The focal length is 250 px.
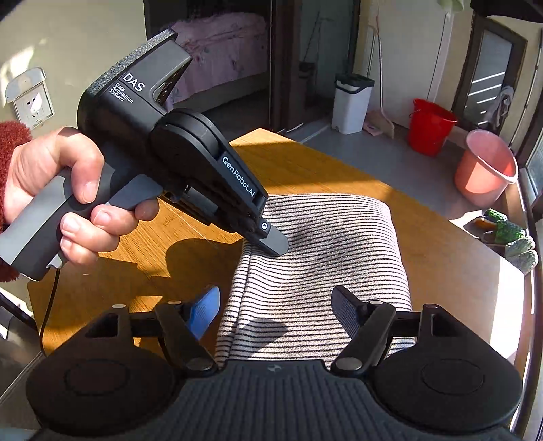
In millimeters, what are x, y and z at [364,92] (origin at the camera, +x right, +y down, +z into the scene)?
(565, -881, 1372)

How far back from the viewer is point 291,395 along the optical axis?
0.155ft

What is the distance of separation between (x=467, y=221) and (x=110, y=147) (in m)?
1.494

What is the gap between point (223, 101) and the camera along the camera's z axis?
1.704 metres

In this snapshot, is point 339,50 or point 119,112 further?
point 339,50

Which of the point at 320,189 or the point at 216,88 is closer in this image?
the point at 320,189

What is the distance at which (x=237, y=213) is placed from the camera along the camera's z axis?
17.4 cm

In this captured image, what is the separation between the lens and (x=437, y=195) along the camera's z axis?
1.212 metres

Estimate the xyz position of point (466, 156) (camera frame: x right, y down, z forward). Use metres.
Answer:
(1.142, -0.451, 1.159)

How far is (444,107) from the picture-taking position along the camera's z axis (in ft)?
4.747

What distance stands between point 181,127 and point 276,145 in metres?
0.379

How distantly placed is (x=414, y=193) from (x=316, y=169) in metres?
1.045

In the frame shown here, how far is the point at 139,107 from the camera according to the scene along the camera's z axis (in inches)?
4.40

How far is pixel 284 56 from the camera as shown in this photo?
3.616ft

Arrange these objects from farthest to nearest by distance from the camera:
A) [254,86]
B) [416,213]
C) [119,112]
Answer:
[254,86] > [416,213] > [119,112]

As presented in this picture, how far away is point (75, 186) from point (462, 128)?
219.1cm

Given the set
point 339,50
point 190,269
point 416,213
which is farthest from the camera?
point 339,50

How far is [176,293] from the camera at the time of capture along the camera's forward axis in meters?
0.267

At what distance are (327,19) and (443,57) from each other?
0.892m

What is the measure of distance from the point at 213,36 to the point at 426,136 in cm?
153.8

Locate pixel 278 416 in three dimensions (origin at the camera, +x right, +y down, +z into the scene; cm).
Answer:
(0.1, 3.8, 4.1)

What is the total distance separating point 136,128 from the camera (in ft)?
0.375
